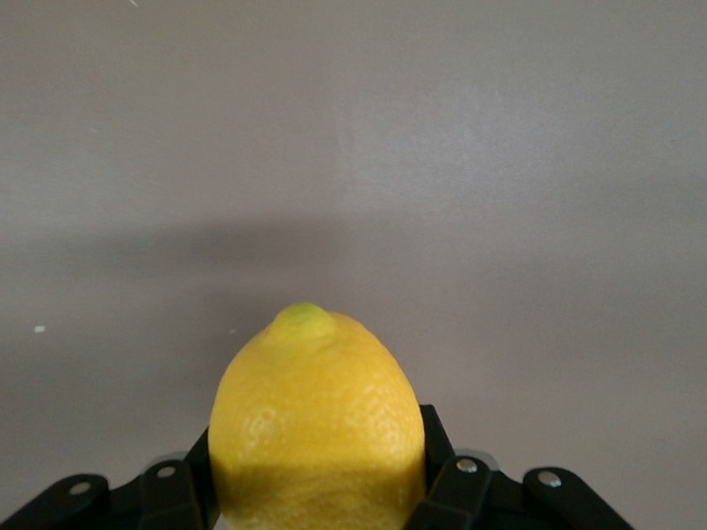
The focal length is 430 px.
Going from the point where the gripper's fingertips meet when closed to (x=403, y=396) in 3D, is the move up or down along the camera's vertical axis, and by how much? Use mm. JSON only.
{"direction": "up", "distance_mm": 21}

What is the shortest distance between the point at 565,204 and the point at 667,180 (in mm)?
70

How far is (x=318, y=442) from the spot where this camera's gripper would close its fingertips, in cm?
5.4

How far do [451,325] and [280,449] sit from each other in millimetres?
202

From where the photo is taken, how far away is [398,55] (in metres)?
0.264

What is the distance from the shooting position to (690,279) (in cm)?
29.1

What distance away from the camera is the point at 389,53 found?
264 millimetres

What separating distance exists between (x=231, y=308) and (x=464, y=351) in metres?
0.163

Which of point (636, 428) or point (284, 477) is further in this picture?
point (636, 428)

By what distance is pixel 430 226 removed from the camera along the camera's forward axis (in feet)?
0.927

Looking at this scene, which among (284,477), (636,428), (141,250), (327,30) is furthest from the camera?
(636,428)

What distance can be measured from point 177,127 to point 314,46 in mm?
100

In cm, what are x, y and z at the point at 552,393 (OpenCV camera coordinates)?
(14.1, 9.1, 30.4)

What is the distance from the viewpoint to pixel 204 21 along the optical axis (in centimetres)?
26.0

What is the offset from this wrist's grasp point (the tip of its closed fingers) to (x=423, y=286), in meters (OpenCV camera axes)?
(0.056, -0.046, 0.126)

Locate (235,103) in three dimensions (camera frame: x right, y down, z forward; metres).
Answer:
(-0.076, -0.103, 0.268)

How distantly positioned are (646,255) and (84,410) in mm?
406

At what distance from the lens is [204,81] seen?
0.871 feet

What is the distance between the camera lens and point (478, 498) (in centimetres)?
9.7

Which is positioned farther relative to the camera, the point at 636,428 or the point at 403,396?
the point at 636,428

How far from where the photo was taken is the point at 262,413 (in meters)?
0.115

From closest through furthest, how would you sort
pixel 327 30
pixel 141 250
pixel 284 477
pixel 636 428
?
pixel 284 477, pixel 327 30, pixel 141 250, pixel 636 428

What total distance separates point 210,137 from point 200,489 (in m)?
0.217

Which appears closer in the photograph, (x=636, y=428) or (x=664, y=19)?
(x=664, y=19)

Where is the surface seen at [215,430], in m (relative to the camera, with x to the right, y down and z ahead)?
(-0.040, 0.046, 0.121)

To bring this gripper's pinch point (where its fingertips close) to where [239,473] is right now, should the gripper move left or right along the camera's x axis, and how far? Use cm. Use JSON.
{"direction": "left", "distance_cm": 2.0}

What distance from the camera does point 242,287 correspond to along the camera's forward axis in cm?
28.8
